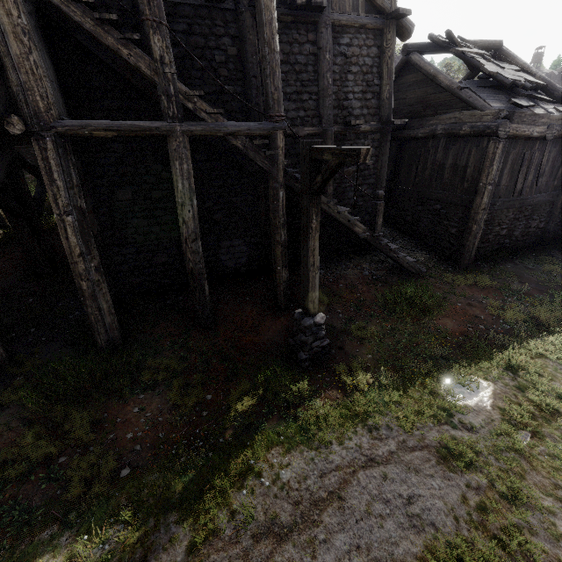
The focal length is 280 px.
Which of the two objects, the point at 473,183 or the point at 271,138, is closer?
the point at 271,138

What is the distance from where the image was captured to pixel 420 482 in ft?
14.0

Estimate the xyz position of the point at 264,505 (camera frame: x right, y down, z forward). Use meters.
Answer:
(-0.23, 3.19, 4.00)

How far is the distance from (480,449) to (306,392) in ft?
10.2

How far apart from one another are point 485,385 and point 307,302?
4149 mm

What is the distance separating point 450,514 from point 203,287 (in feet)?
21.2

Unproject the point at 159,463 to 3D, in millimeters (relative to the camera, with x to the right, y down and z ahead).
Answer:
(-2009, 3009, 4641)

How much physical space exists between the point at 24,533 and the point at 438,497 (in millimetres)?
5787

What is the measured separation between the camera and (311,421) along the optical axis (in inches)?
207

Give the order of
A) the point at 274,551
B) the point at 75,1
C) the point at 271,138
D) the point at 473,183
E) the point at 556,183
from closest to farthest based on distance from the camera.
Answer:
the point at 274,551
the point at 75,1
the point at 271,138
the point at 473,183
the point at 556,183

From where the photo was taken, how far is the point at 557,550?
141 inches

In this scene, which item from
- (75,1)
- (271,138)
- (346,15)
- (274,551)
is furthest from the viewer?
(346,15)

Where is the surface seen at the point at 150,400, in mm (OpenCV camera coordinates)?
(-2688, 2471, 5793)

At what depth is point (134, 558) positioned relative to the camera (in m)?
3.47

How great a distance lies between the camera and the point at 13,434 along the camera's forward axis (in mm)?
5078

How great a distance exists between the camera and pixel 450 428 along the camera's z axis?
506cm

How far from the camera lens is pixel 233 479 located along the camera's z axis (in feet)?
14.3

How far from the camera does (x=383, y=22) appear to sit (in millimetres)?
8789

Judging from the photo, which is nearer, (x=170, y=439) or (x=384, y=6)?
(x=170, y=439)

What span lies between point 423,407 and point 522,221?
35.8 ft

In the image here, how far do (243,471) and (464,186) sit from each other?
12.0 metres

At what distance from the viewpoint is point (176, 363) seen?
6.55 meters

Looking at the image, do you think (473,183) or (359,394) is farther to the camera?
(473,183)
